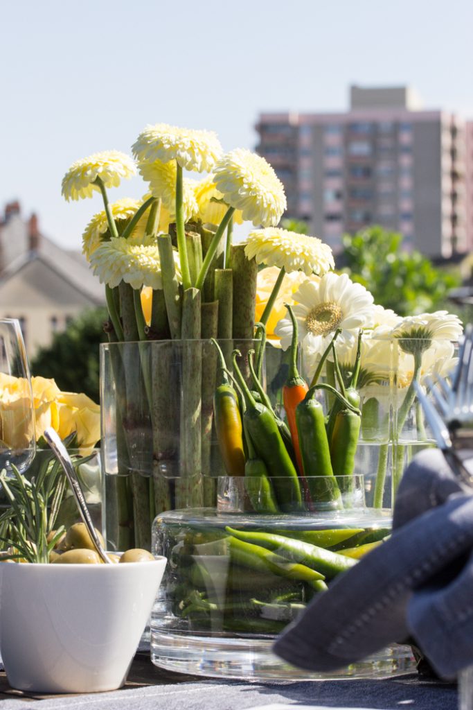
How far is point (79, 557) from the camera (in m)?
1.814
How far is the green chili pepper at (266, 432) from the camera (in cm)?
185.1
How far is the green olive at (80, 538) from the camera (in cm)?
186.8
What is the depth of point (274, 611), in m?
1.814
